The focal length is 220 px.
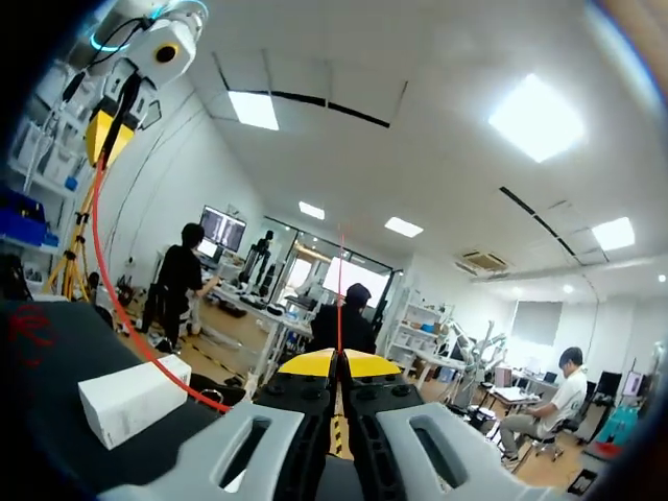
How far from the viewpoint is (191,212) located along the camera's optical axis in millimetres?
2863

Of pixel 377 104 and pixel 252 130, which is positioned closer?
pixel 377 104

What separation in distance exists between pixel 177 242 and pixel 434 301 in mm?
5185

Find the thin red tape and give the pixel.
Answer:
(339, 314)

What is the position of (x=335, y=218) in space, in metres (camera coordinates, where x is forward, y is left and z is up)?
(4.841, 0.093, 0.818)

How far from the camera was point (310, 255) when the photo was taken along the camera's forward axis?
513.5cm

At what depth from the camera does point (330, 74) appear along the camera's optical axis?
1313mm

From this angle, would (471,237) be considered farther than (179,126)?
Yes

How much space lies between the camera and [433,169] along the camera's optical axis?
200.6 centimetres

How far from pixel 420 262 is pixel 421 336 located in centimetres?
166.0

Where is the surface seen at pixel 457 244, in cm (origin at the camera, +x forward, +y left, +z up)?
(340.8, -203.1, 18.6)

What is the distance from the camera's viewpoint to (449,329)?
236.1 centimetres

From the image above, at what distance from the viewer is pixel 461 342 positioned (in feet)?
7.067

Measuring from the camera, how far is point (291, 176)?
3.550 meters

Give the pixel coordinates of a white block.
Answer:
(129,400)

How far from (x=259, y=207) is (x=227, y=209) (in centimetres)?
157.0

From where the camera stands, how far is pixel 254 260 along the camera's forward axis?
152.99 inches

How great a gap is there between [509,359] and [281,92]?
22.454 feet

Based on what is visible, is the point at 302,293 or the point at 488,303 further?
the point at 488,303
